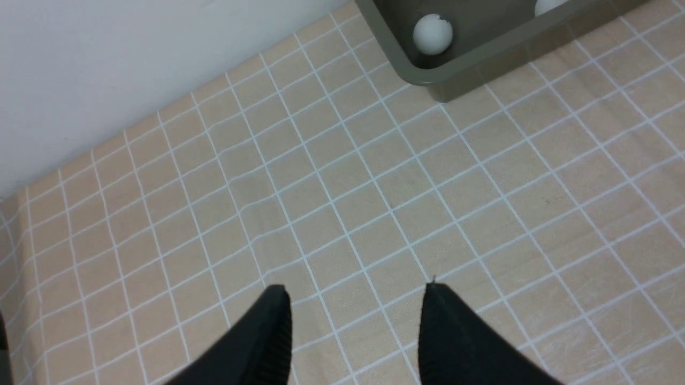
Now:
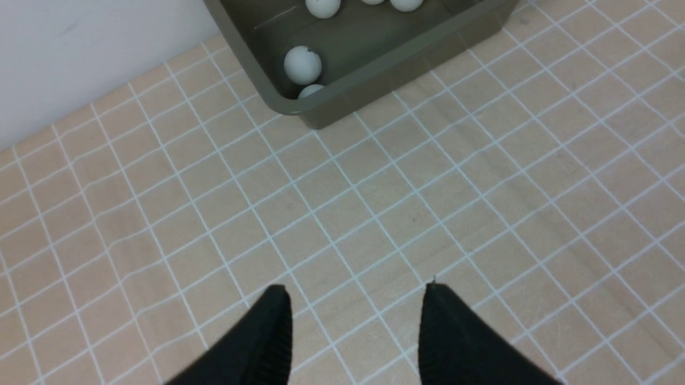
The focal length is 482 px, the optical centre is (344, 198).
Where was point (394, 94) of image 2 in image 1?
[531, 65]
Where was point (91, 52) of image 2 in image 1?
[229, 23]
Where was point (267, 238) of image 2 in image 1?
[388, 212]
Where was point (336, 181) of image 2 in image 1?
[462, 157]
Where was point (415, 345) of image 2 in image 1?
[543, 334]
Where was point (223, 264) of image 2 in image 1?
[344, 234]
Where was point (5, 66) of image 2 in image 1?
[154, 37]
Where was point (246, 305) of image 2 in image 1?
[364, 276]
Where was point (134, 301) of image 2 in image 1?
[261, 262]
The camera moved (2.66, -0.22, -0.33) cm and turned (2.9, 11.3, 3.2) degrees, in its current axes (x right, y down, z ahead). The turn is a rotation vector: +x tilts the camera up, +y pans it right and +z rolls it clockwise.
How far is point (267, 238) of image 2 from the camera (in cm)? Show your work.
In image 1: (388, 212)
Lens distortion: small
Corrected for the turn = (388, 212) rotated by (-2.9, -11.3, -3.2) degrees = (294, 237)
Shift in x = 294 − 267 = 27 px
Pixels from centre = 294 − 344 = -50 px
Depth = (focal length × move right − pixels from centre × move ahead) ÷ shift = (482 × 2.66 − (-50) × (-0.33)) ÷ 27 = (1282.12 − 16.5) ÷ 27 = 1265.62 ÷ 27 = 46.9 cm
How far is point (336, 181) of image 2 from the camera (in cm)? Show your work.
In image 1: (462, 157)
Lens distortion: small
Corrected for the turn = (462, 157) rotated by (-2.9, -11.3, -3.2) degrees = (363, 179)
Shift in x = 363 − 336 = 27 px
Pixels from centre = 363 − 344 = 19 px
Depth = (focal length × move right − pixels from centre × move ahead) ÷ shift = (482 × 2.66 − 19 × (-0.33)) ÷ 27 = (1282.12 − (-6.27)) ÷ 27 = 1288.39 ÷ 27 = 47.7 cm
